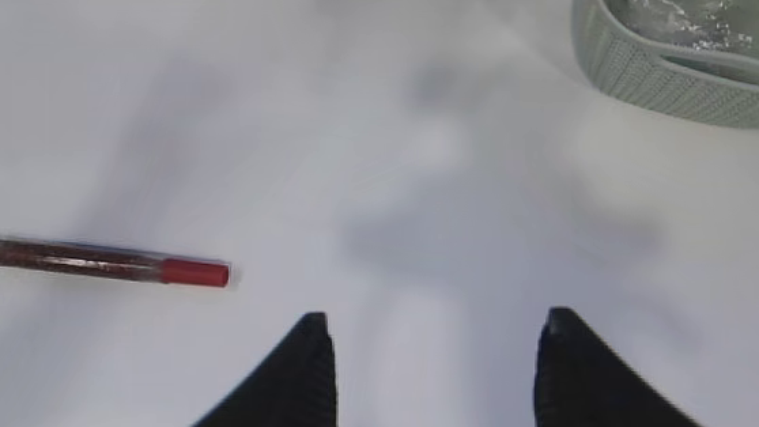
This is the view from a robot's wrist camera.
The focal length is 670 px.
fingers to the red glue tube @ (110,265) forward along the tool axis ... 21.3 cm
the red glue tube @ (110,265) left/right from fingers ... left 16.6 cm
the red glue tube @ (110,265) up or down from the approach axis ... down
